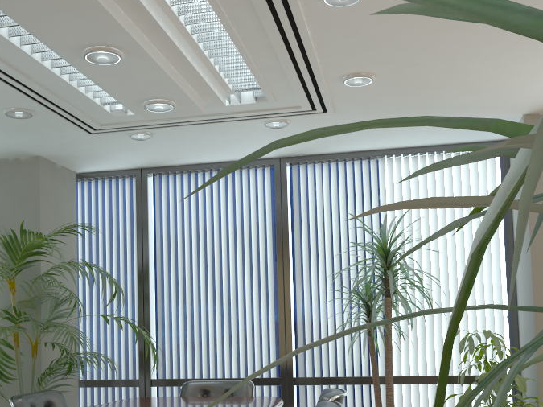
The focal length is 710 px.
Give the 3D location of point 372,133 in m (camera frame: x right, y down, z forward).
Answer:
(0.92, -0.63, 6.62)

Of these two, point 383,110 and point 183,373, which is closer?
point 383,110

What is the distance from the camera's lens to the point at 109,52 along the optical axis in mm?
3971

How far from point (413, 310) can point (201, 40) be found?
3.78 metres

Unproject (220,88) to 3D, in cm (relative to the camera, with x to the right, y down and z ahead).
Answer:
(-37, -82, 519)

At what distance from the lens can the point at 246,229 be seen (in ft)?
24.5

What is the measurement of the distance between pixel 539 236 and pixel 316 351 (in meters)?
2.43

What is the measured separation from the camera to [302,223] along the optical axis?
740cm

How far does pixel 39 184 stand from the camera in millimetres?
6942

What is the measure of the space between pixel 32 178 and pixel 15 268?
1.51 m

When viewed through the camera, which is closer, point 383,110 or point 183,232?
point 383,110

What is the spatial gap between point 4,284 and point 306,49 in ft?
13.2

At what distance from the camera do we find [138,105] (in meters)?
4.98

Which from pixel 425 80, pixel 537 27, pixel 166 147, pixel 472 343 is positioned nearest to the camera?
pixel 537 27

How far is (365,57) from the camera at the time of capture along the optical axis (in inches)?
188

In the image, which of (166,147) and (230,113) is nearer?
(230,113)

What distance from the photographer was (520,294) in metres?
6.55

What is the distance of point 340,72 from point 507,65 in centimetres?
113

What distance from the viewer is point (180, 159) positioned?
24.2ft

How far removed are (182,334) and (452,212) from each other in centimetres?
304

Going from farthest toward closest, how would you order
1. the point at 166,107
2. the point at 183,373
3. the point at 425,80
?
the point at 183,373 → the point at 425,80 → the point at 166,107

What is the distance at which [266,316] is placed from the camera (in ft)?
23.8

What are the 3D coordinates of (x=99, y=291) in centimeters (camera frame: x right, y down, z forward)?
(-190, 97, 771)
